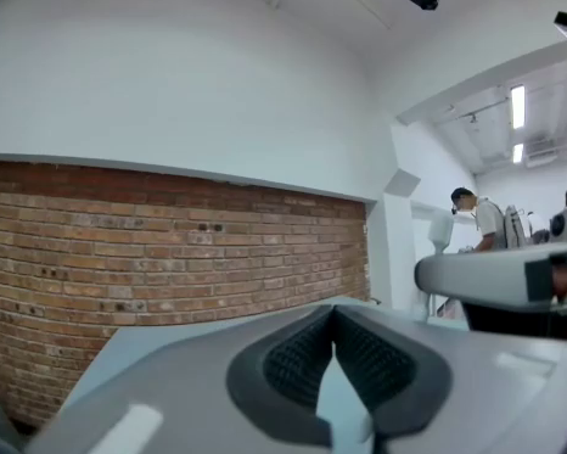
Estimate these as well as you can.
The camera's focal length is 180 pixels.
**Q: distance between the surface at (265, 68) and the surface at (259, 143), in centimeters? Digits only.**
55.4

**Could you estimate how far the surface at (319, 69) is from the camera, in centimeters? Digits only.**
113.0

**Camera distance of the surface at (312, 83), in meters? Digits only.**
1.072

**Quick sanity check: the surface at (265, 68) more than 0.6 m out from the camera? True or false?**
True

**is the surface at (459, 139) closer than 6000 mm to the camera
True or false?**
True

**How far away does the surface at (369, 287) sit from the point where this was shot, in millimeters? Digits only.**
1229

